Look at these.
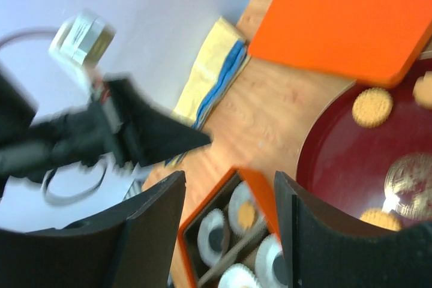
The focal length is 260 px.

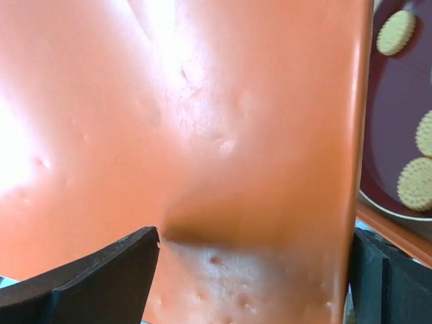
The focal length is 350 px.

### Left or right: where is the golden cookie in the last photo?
right

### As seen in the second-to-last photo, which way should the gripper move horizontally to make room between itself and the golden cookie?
left

